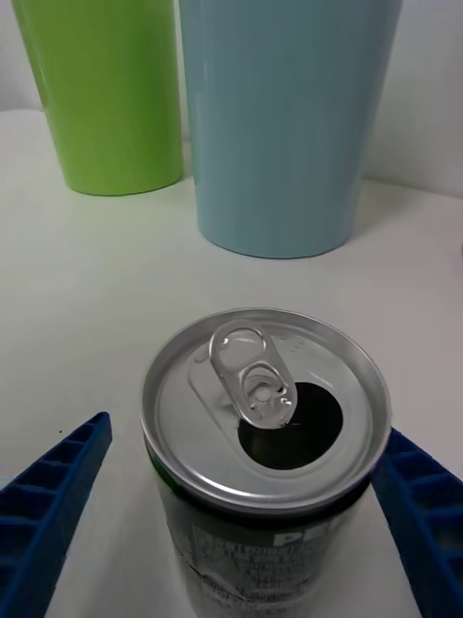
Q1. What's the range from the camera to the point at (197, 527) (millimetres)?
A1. 73 millimeters

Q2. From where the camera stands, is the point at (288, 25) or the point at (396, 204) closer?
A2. The point at (288, 25)

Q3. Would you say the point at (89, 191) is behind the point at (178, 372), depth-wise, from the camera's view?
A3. Yes

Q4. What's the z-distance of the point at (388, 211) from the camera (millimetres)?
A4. 398 millimeters

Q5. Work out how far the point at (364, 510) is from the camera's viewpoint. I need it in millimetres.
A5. 159 millimeters

